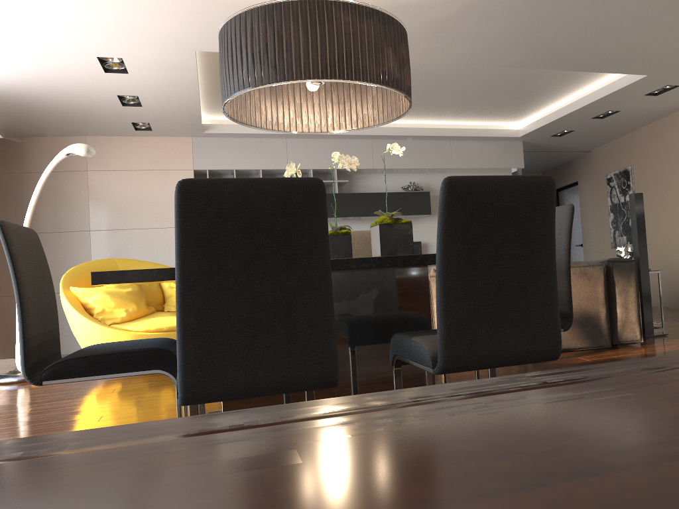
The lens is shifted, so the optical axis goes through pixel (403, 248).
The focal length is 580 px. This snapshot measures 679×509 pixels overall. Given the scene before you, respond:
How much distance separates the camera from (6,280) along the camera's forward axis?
657 centimetres

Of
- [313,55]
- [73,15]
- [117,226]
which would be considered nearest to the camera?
[313,55]

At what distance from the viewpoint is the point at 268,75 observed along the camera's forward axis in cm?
213

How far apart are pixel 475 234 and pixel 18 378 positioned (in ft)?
15.1

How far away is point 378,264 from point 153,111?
4.88m

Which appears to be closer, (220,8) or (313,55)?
(313,55)

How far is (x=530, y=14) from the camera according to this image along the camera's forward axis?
4.23 meters

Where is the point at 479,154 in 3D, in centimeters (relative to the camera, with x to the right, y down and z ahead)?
(108, -134, 830)

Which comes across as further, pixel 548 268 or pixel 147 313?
pixel 147 313

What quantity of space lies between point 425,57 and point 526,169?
21.5 feet

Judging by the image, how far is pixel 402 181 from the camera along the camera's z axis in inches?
328

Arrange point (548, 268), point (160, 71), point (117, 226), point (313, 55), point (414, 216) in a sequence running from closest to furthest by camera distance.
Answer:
point (548, 268) → point (313, 55) → point (160, 71) → point (117, 226) → point (414, 216)

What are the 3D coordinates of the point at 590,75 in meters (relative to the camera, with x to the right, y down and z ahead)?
(2.02, -1.87, 6.29)

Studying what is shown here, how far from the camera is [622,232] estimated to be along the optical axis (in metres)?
8.75

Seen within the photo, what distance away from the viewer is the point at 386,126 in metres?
7.79

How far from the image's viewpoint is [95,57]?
451cm

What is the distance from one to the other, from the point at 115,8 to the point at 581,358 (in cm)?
392

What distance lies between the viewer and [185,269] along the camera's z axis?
1.45m

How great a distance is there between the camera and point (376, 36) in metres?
2.21

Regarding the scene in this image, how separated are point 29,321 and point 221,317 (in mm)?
954

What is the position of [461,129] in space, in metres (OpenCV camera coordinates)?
(0.79, -1.63, 7.99)

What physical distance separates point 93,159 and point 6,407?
3.86m

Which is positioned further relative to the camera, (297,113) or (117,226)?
(117,226)
